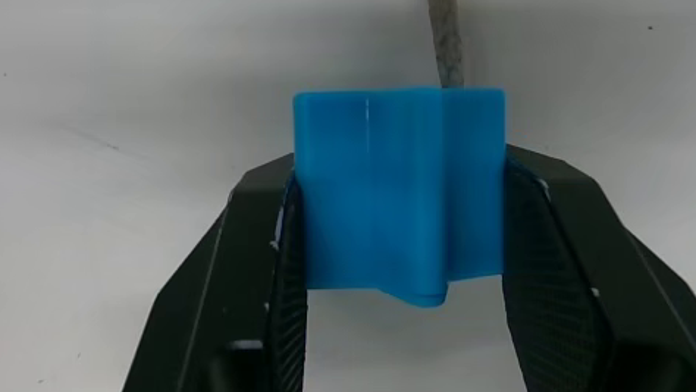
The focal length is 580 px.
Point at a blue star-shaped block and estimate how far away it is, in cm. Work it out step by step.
Pixel: (400, 203)
Endpoints: (400, 88), (400, 298)
Size in the image = 298 - 88 = 210 px
Real size ≈ 2.8 cm
Depth = focal length × real size / size in the image = 580 × 2.8 / 210 = 7.7 cm
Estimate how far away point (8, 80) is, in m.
0.103
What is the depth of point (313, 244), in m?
0.083
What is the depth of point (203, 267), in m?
0.068
